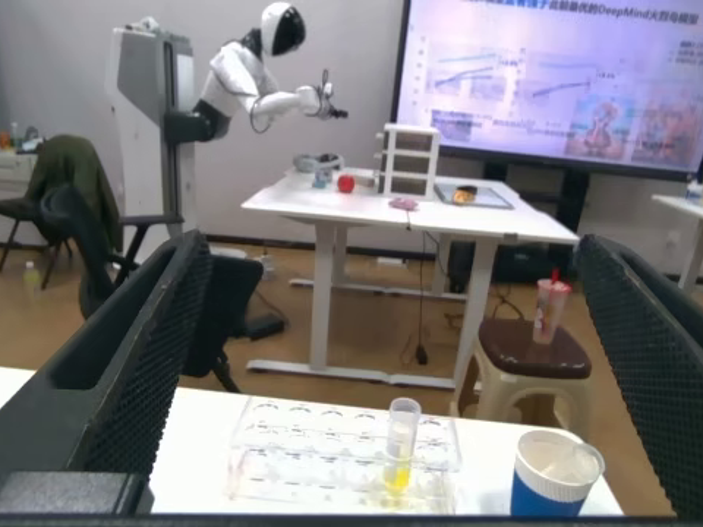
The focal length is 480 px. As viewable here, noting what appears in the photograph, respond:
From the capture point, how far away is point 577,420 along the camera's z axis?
4.307 ft

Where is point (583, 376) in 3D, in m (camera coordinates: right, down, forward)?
(0.635, 0.310, 1.282)

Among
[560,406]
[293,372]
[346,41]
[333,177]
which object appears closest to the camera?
[560,406]

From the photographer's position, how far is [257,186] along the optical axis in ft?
11.15

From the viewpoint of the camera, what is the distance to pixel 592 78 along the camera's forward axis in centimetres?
270.8

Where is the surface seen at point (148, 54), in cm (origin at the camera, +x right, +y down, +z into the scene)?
(-81.1, -83.4, 190.8)

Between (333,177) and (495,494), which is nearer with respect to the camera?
(495,494)

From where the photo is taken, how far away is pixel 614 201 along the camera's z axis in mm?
3196

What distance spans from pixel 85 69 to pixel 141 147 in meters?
1.68

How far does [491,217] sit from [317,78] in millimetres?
1814

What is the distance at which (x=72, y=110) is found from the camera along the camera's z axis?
3.31 meters

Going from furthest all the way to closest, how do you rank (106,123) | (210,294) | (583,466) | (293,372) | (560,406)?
(106,123), (293,372), (560,406), (210,294), (583,466)

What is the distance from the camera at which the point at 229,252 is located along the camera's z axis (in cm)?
248.4

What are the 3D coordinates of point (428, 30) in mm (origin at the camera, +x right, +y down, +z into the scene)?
(440, -1334, 2712)

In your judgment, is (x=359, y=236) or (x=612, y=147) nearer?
(x=612, y=147)

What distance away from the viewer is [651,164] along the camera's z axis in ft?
9.31

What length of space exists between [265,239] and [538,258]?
193.0 centimetres

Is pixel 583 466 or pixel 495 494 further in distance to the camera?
pixel 495 494

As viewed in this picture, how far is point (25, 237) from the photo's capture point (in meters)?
3.10

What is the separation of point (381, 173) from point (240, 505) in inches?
68.70

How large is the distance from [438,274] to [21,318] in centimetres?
216.9

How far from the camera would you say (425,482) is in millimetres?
495

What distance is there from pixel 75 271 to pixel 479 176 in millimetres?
2552
